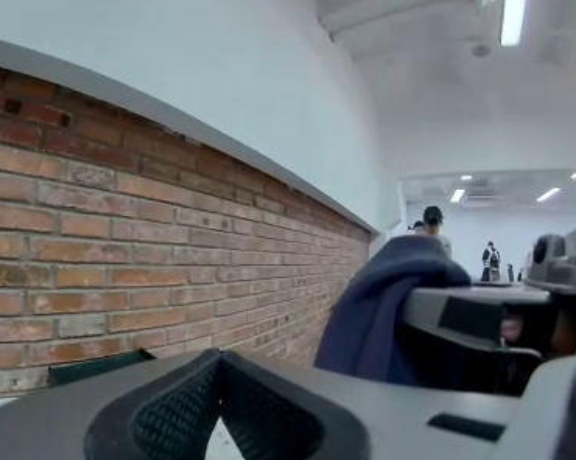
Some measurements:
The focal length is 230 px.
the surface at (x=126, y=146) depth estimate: 47.7 centimetres
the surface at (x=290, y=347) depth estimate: 122.2 centimetres
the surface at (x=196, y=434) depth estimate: 7.6 centimetres
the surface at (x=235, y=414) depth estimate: 8.7 centimetres
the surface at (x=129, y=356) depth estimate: 45.5 centimetres
